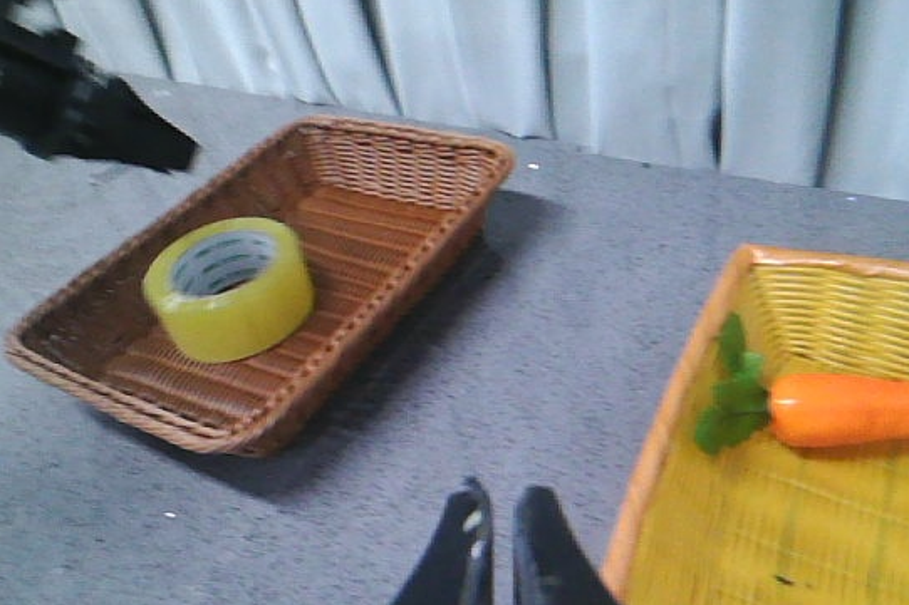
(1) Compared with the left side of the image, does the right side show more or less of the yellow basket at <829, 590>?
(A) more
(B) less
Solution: A
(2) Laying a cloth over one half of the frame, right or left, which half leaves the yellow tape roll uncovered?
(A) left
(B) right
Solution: B
